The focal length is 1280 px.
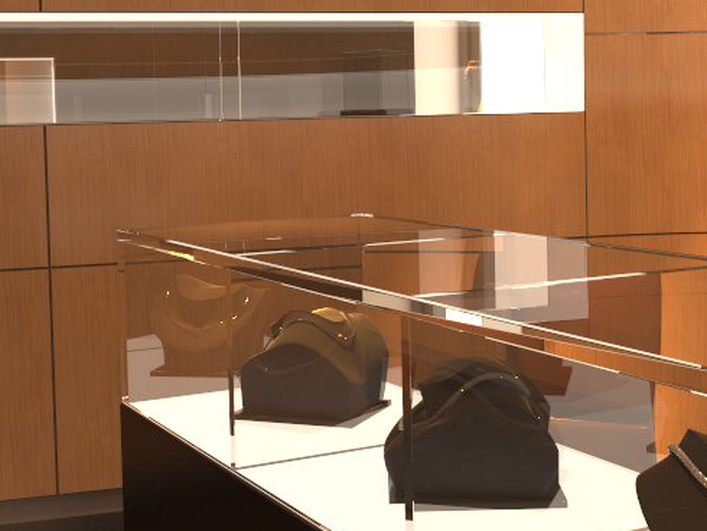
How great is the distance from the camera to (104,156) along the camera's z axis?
467cm

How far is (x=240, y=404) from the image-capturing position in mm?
2180

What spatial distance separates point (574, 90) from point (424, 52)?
2.18 ft

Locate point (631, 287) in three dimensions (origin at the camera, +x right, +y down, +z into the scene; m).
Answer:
(0.36, 0.03, 1.67)

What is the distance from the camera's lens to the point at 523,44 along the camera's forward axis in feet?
16.7

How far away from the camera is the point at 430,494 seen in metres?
1.62

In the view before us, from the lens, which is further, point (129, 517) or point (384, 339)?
point (129, 517)

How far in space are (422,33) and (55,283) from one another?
1.68 m

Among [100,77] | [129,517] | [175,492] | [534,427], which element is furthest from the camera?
[100,77]

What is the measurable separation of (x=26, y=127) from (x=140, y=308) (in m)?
2.14

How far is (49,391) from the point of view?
4.70m

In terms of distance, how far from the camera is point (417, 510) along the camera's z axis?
165cm

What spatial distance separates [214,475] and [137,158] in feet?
8.46

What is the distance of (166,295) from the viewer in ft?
8.17

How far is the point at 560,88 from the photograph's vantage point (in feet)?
16.9

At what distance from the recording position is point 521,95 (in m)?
5.11

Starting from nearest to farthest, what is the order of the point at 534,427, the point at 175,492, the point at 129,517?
1. the point at 534,427
2. the point at 175,492
3. the point at 129,517

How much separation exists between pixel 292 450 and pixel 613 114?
354cm

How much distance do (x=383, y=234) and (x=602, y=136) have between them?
2918mm

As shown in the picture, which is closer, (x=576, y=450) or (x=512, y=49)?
(x=576, y=450)

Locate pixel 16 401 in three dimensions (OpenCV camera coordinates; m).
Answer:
(-1.21, 0.49, 4.67)

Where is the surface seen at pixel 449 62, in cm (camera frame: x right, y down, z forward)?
(38, -80, 500)

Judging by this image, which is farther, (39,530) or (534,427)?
(39,530)
